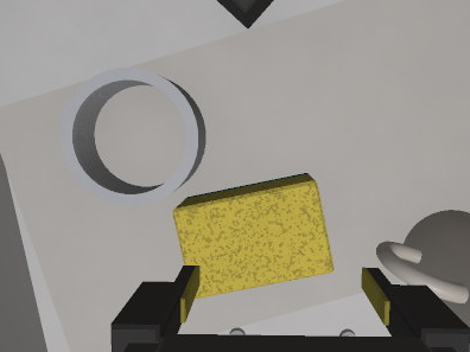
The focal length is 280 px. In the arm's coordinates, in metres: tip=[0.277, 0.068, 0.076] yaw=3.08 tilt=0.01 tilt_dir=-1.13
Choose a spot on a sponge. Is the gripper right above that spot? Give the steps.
Sponge: at (254, 235)
Where the gripper would land: (276, 242)
Error right in the picture ≈ -0.014 m
Error up in the picture ≈ 0.005 m
Picture right, in the arm's axes = (cos(yaw), sin(yaw)) = (cos(3.08), sin(3.08)) = (-0.998, 0.062)
Picture up, in the arm's axes = (-sin(yaw), cos(yaw)) = (-0.062, -0.998)
Move = error right × picture right + error up × picture up = -0.014 × (-0.998, 0.062) + 0.005 × (-0.062, -0.998) = (0.014, -0.006) m
Target = tip + move = (0.277, 0.068) + (0.014, -0.006) = (0.291, 0.062) m
Distance to move = √(0.014² + (-0.006)²) = 0.015 m
Lined up (within 0.02 m)? 0.015 < 0.02, so yes
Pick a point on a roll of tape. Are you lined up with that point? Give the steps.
Roll of tape: at (86, 146)
Where the gripper would land: (276, 242)
Error right in the picture ≈ -0.136 m
Error up in the picture ≈ 0.059 m
Picture right, in the arm's axes = (cos(yaw), sin(yaw)) = (cos(3.08), sin(3.08)) = (-0.998, 0.062)
Picture up, in the arm's axes = (-sin(yaw), cos(yaw)) = (-0.062, -0.998)
Move = error right × picture right + error up × picture up = -0.136 × (-0.998, 0.062) + 0.059 × (-0.062, -0.998) = (0.132, -0.067) m
Target = tip + move = (0.277, 0.068) + (0.132, -0.067) = (0.409, 0.001) m
Distance to move = √(0.132² + (-0.067)²) = 0.148 m
Lined up (within 0.02 m)? 0.148 ≥ 0.02, so no
